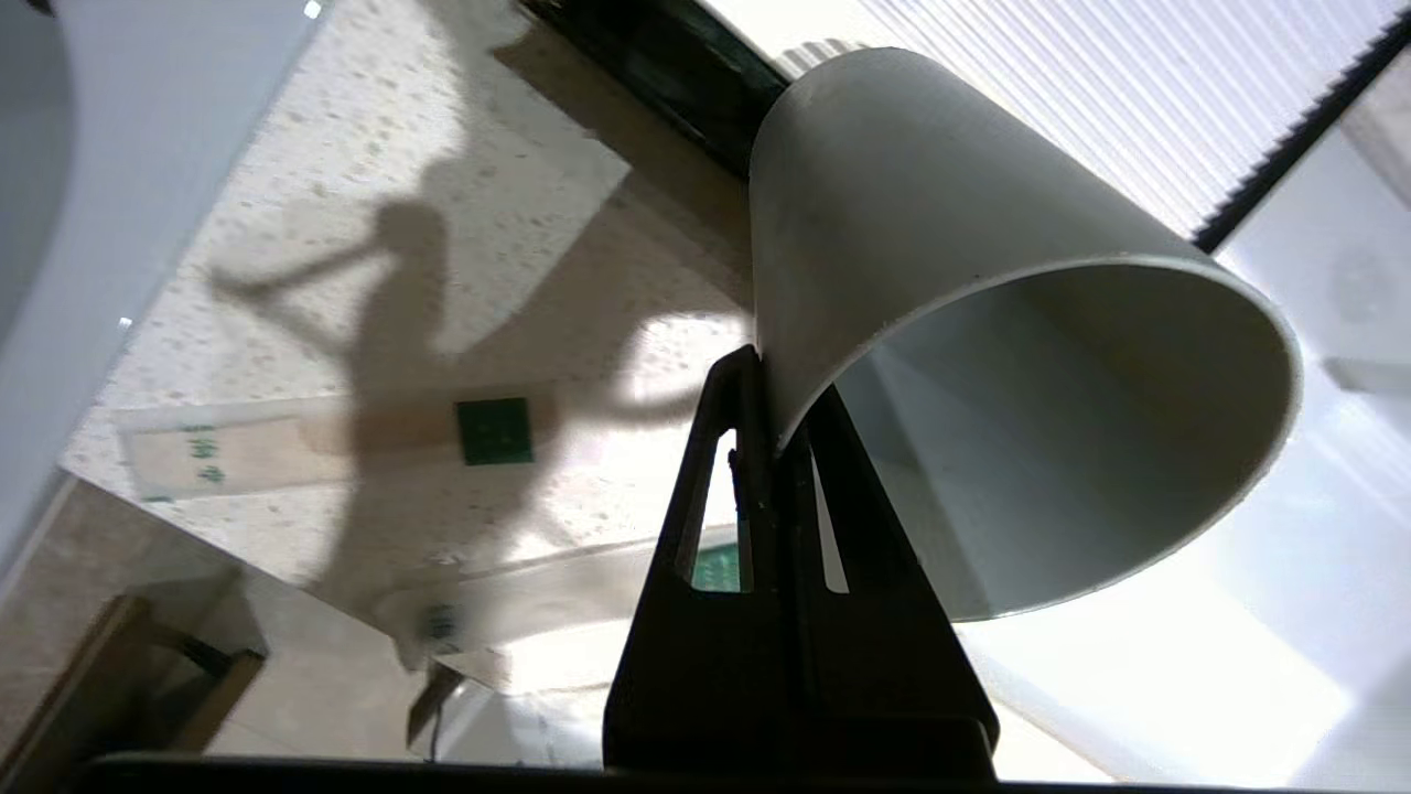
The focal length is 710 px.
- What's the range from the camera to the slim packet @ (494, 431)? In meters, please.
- Approximately 0.293 meters.
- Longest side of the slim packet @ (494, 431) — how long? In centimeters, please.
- About 17.2 centimeters, I think.
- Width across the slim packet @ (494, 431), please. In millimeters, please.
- Around 35 millimeters, I'd say.
